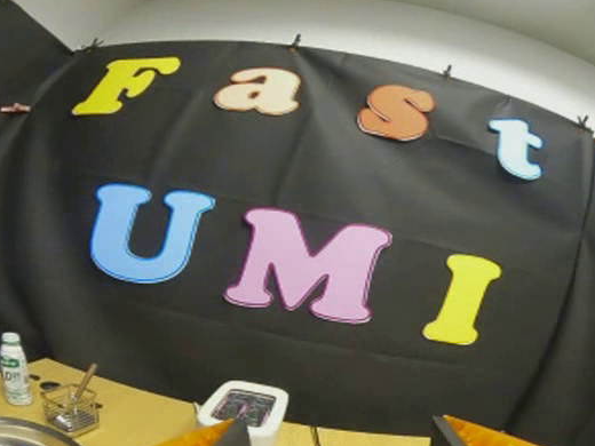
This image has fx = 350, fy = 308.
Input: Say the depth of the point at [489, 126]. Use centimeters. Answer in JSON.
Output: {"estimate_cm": 88.1}
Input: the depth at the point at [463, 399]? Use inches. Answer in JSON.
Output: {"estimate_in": 30.0}
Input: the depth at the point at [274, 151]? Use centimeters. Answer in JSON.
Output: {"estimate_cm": 89.9}
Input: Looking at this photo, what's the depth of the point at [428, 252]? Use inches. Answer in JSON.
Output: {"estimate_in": 32.7}
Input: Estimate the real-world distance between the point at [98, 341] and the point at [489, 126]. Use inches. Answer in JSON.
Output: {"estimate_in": 53.8}
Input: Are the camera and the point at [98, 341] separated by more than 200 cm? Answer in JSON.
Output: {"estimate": false}
